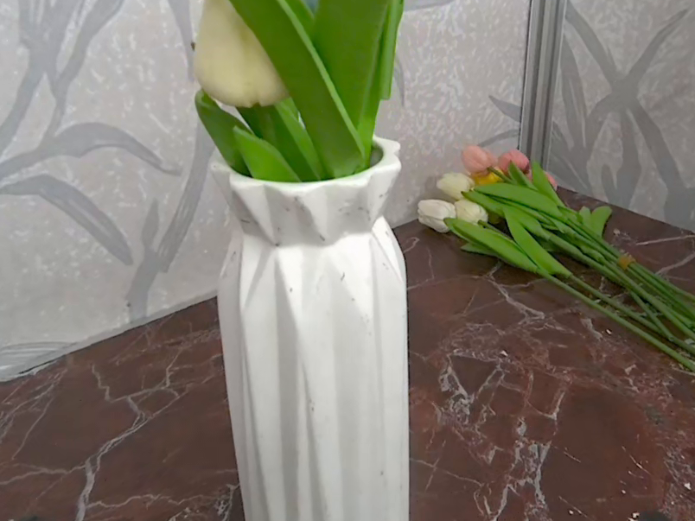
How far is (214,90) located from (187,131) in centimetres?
41.6

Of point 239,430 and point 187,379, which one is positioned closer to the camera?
point 239,430

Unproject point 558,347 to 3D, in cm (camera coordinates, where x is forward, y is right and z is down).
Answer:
(51.5, 18.3, 6.9)

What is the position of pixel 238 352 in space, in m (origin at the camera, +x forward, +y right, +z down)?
(0.224, -0.042, 0.032)

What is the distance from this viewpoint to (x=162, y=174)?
1.876ft

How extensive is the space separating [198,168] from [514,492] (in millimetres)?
403

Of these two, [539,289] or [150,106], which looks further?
[539,289]

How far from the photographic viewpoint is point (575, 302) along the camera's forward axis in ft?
1.879

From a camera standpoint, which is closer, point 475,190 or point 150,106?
point 150,106

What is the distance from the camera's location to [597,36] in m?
0.768

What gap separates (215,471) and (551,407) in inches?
9.89

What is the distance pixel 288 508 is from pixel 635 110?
710 mm

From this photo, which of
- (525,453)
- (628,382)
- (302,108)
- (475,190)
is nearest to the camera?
(302,108)

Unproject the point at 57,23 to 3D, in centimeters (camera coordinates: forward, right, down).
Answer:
(47.1, -24.4, -18.6)

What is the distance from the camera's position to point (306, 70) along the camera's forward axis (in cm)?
16.3

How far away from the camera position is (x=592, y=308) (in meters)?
0.564

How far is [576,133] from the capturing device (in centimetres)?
83.6

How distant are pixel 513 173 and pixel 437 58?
0.169 m

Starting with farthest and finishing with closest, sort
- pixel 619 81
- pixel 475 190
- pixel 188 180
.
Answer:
pixel 619 81 → pixel 475 190 → pixel 188 180

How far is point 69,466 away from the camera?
0.418 meters

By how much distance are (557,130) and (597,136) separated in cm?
6.3

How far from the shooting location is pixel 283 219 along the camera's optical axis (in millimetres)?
195

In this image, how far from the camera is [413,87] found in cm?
72.8
